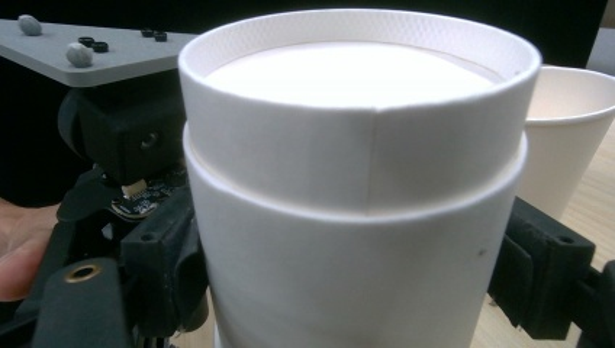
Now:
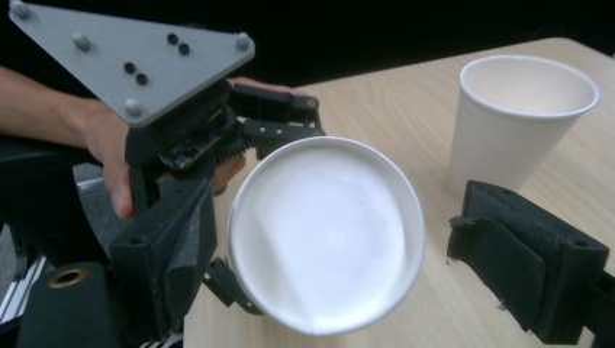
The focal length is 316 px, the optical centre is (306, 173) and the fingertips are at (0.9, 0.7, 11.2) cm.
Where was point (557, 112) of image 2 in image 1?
[592, 111]
